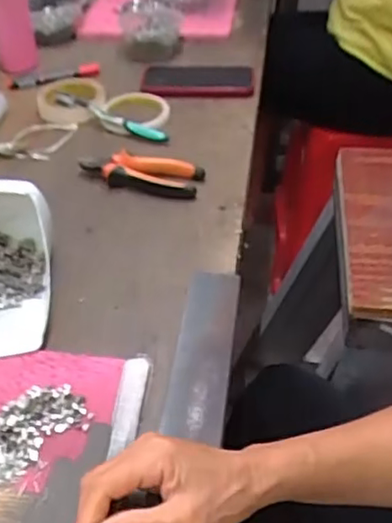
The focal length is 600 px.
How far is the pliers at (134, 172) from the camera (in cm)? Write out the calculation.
Opposite edges: (78, 164), (196, 187)
Real span across the line of sight ≈ 14.7 cm
Apparent span = √((196 - 78)² + (187 - 164)²) = 120 px
Depth = focal length · real span / apparent span = 600 · 14.7 / 120 = 73.5 cm
